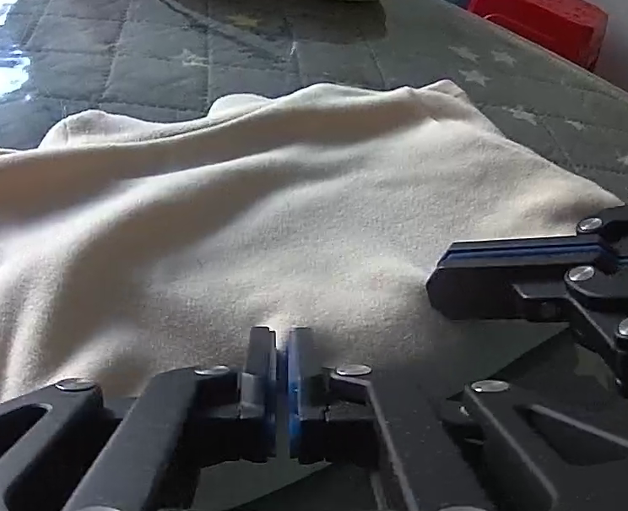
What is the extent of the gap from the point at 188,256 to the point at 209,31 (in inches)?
9.02

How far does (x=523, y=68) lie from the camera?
1.431 ft

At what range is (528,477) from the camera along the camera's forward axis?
75 millimetres

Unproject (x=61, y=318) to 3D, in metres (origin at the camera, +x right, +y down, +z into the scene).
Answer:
(-0.067, 0.018, 0.159)

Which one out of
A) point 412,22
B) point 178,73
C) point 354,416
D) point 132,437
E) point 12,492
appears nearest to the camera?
point 12,492

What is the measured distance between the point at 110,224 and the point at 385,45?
11.08 inches

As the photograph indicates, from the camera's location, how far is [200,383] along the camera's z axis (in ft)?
0.362

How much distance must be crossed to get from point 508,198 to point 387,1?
11.88 inches

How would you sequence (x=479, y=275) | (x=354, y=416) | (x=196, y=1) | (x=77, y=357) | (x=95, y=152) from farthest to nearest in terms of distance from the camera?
(x=196, y=1), (x=95, y=152), (x=479, y=275), (x=77, y=357), (x=354, y=416)

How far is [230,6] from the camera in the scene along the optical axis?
1.359 ft

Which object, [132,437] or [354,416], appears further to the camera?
[354,416]

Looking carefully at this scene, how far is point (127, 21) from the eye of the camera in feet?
1.206

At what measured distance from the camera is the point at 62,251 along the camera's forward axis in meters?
0.176

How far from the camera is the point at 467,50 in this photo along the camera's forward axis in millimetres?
435

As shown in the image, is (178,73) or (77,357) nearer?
(77,357)

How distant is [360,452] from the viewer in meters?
0.108

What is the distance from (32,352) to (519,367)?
159 millimetres

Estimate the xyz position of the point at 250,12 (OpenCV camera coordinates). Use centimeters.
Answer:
(-4.4, -16.9, 41.4)

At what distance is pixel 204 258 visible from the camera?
0.198 meters

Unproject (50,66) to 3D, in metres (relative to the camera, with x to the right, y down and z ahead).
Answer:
(-0.145, -0.102, 0.312)

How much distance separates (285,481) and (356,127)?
0.157 meters

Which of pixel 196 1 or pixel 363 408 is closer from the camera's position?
pixel 363 408

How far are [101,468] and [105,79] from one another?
275 mm
